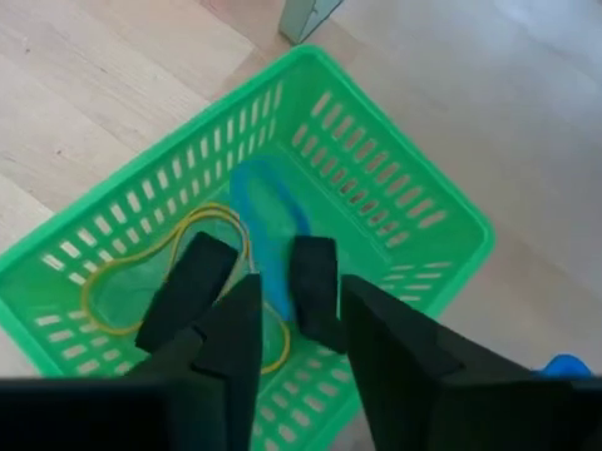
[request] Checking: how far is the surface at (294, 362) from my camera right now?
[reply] about 19.0 centimeters
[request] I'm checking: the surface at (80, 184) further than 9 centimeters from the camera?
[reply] yes
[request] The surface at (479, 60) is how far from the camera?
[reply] about 27.6 centimeters
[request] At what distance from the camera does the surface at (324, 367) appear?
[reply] about 17.5 centimeters
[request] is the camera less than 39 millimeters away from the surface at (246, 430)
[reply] no
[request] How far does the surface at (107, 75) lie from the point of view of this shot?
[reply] about 20.4 centimeters
